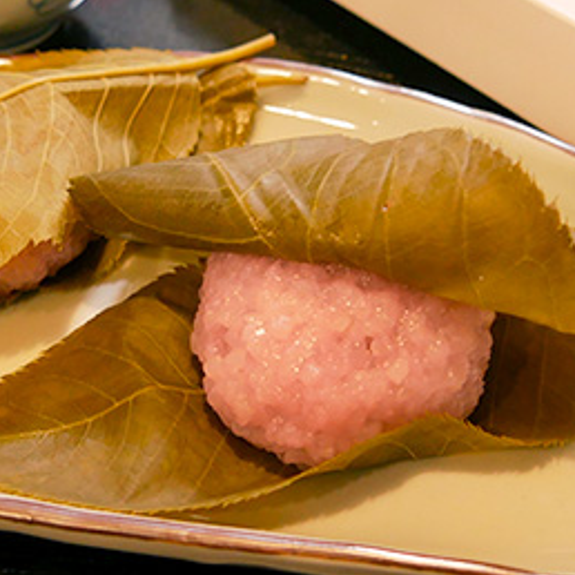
> Estimate how far from the lens the pickled cherry leaf @ (168, 429) is.
A: 0.17 meters
B: 0.26 meters
C: 0.40 meters
D: 0.11 meters
B
> How far back from the lens is the spot at pixel (32, 400)?
A: 0.12 meters
B: 0.26 meters
B
> Q: distance between the pink rice cake @ (330, 355) and the white ceramic plate @ (377, 524)? A rough figure will do.
0.03 meters
> Could you estimate how far the pink rice cake @ (330, 355) is from the camera?
A: 0.25 meters
B: 0.12 meters
A
> distance camera the spot at pixel (72, 203)
A: 0.17 meters
B: 0.50 meters
C: 0.29 meters
D: 0.87 meters
C
> At what distance from the camera does the spot at pixel (388, 404) appear?
A: 1.02 meters
B: 0.51 meters
C: 0.25 meters
C
> Say the depth of the white ceramic plate.
A: 0.36 meters
B: 0.18 meters
C: 0.25 meters
C
